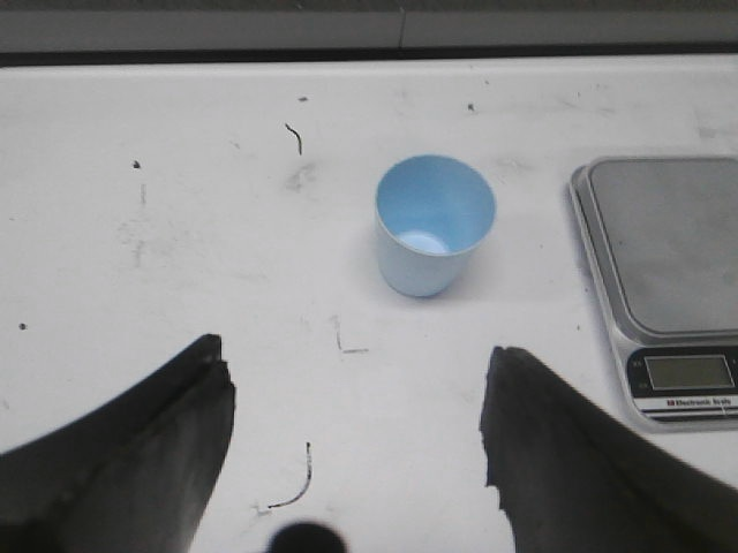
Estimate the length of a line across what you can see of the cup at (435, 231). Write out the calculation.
Physical span ≈ 9.8 cm
Endpoints: (435, 154), (435, 295)
Span in pixels = 295 - 154 = 141 px
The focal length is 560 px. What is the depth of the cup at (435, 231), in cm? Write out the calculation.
Depth = focal length · physical span / span in pixels = 560 · 9.8 / 141 = 38.9 cm
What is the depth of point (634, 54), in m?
0.546
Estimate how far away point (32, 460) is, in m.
0.070
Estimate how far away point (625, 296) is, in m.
0.373
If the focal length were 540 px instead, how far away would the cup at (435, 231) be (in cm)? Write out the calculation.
Depth = focal length · physical span / span in pixels = 540 · 9.8 / 141 = 37.5 cm
